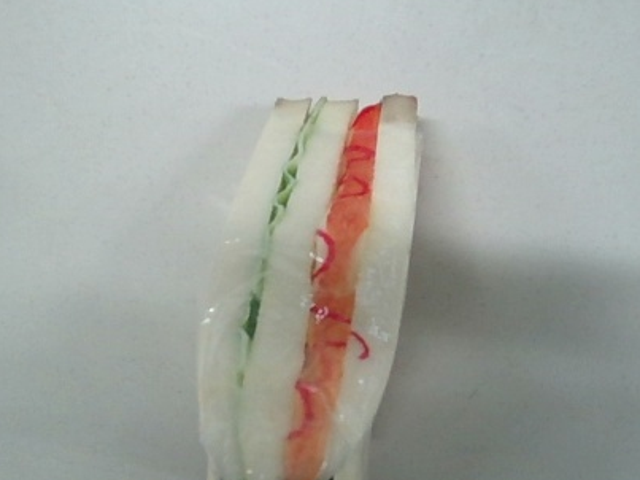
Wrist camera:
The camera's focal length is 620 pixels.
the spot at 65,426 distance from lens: 254 mm.
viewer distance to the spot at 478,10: 210 mm.
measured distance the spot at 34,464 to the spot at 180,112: 162 mm.
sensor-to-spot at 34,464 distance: 258 mm.
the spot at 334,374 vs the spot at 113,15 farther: The spot at 113,15.
